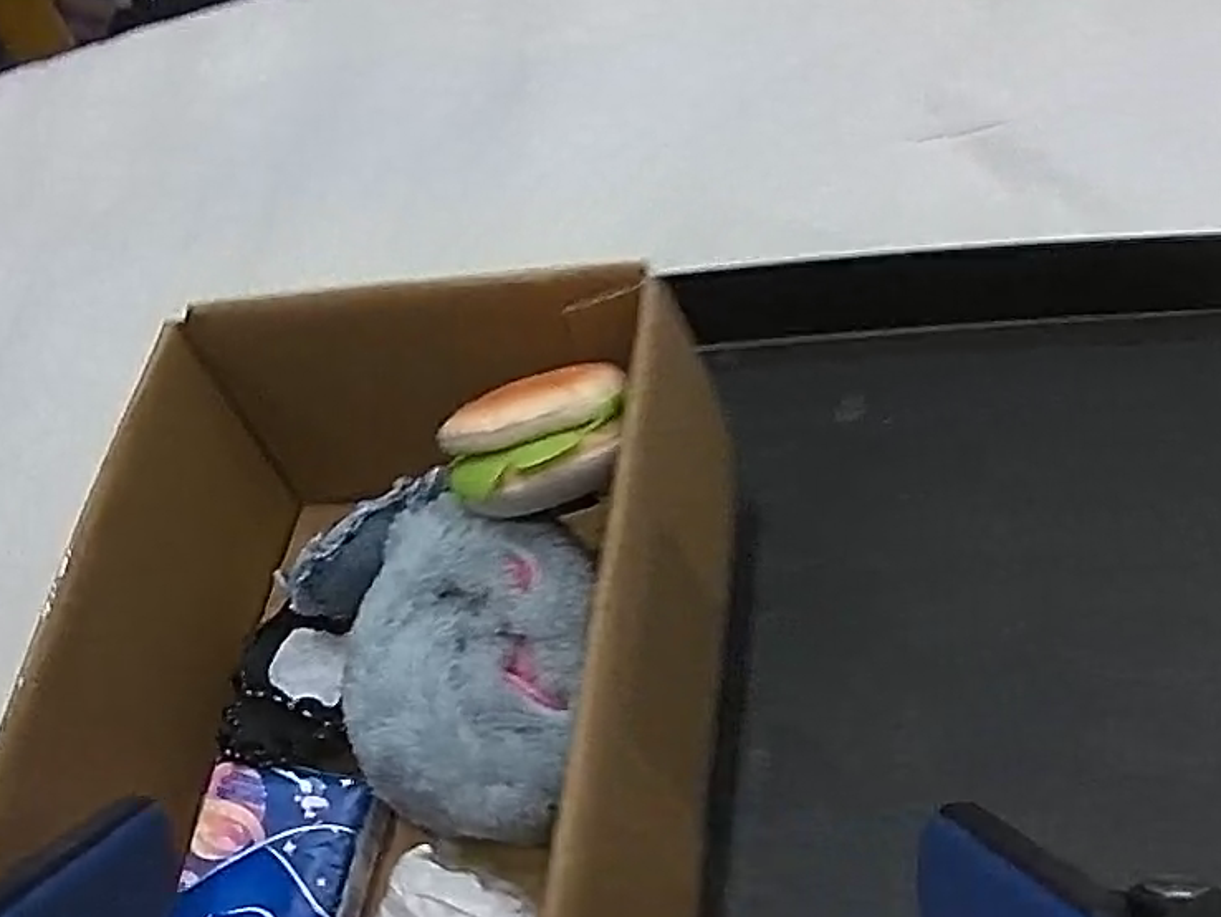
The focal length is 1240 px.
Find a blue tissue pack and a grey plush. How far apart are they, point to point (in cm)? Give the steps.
Blue tissue pack: at (282, 838), depth ≈ 32.1 cm
Grey plush: at (467, 598), depth ≈ 30.9 cm
Gap across the image ≈ 8.4 cm
Depth gap = 32.1 - 30.9 = 1.2 cm
Straight-line distance = sqrt(gap across the image^2 + depth gap^2) = sqrt(8.4^2 + 1.2^2) = 8.5 cm
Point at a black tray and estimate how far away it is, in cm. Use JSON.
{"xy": [1119, 547], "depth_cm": 33.4}
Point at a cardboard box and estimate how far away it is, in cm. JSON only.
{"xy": [273, 412], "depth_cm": 39.0}
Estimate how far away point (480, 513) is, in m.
0.320
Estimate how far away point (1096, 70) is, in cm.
47.0
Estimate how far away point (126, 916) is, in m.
0.115
